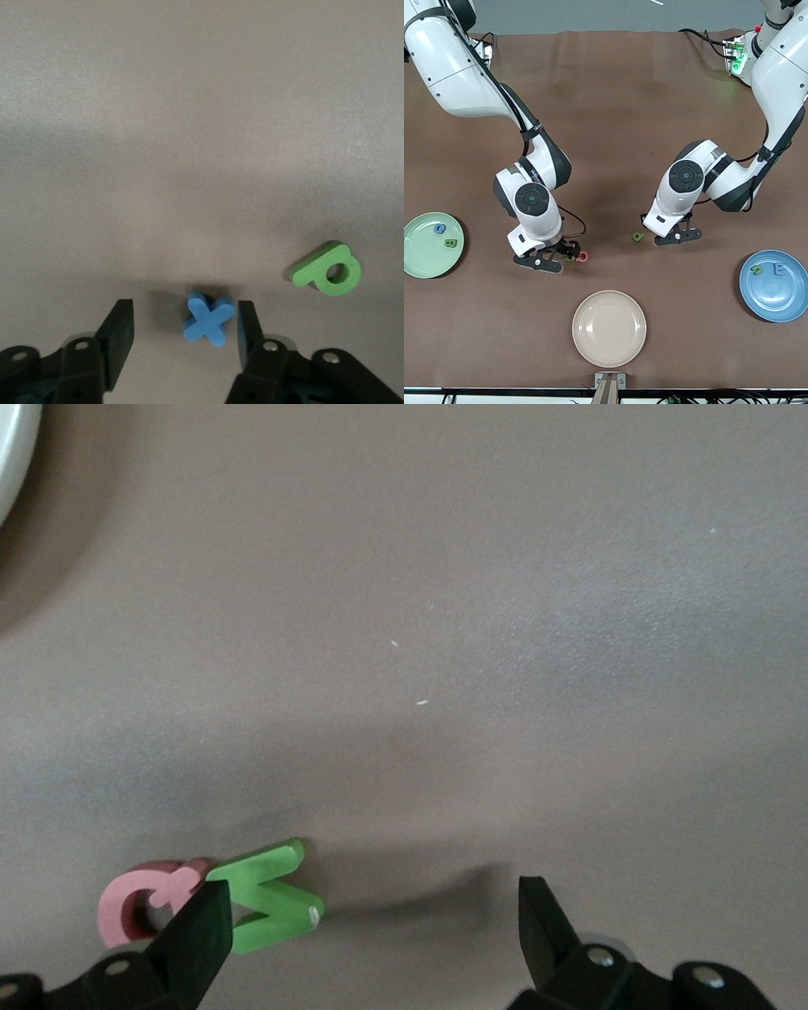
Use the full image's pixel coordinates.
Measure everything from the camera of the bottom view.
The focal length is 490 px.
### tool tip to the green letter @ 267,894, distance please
35 millimeters

